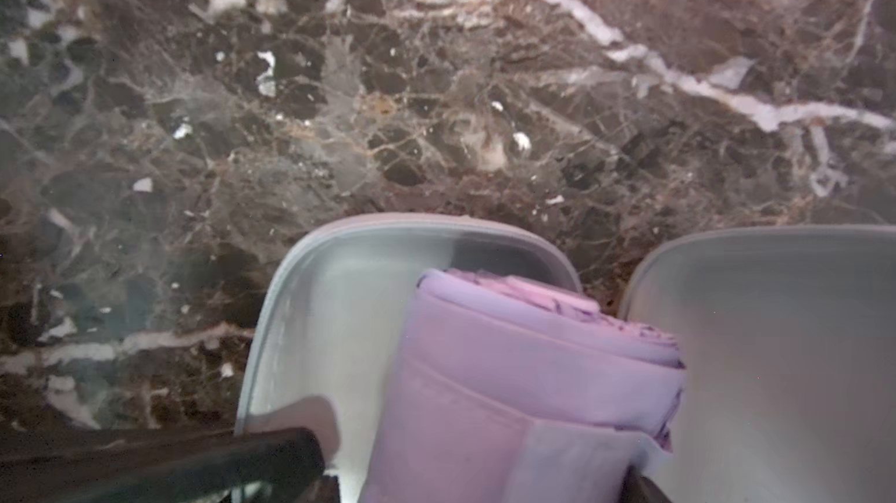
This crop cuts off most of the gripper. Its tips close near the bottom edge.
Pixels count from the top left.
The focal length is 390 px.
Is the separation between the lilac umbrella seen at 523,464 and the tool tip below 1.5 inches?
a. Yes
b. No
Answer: a
